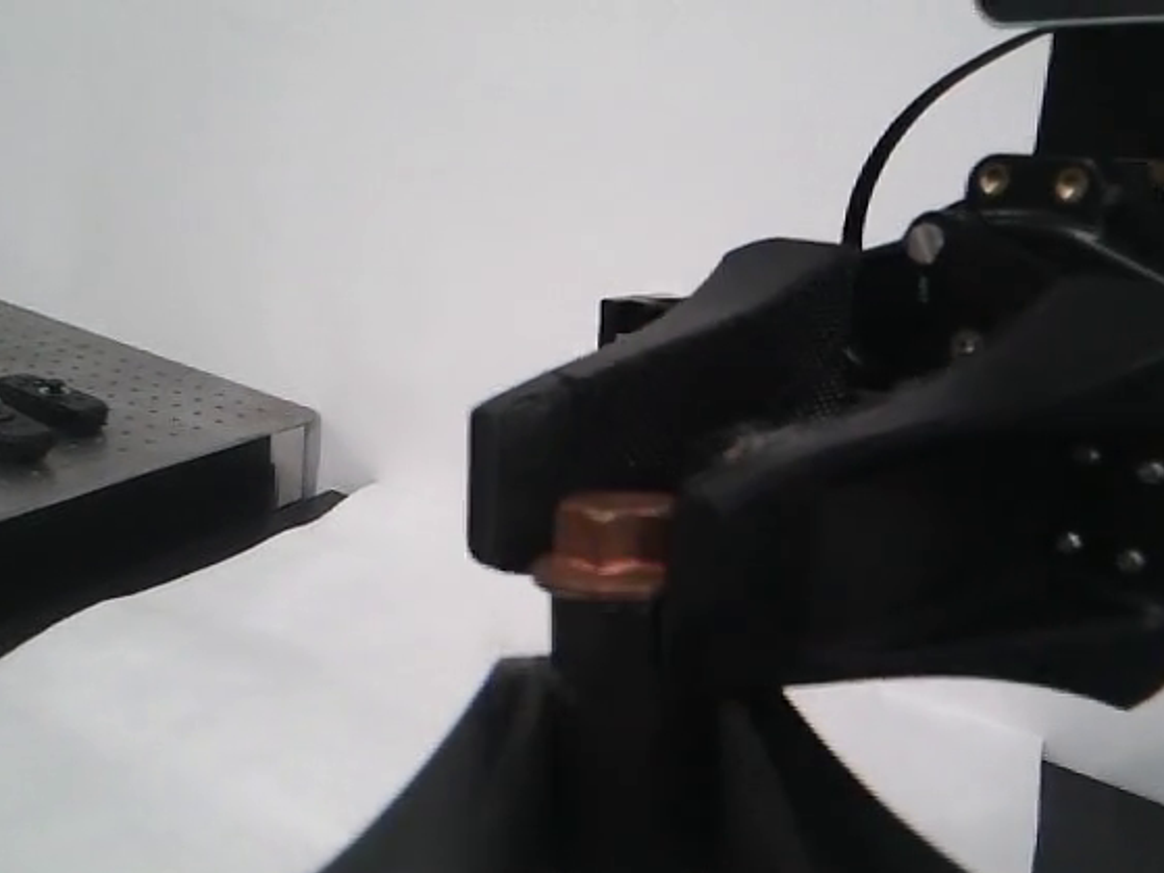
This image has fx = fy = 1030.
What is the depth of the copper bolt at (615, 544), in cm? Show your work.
True size ≈ 1.2 cm
Edges: (555, 540), (667, 549)
Size in the image = sqrt((667 - 555)^2 + (549 - 540)^2) = 112 px
Depth = focal length * true size / size in the image = 1030 * 1.2 / 112 = 11.0 cm
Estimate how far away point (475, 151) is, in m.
0.774
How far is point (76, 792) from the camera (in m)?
0.528
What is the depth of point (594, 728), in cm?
10.3
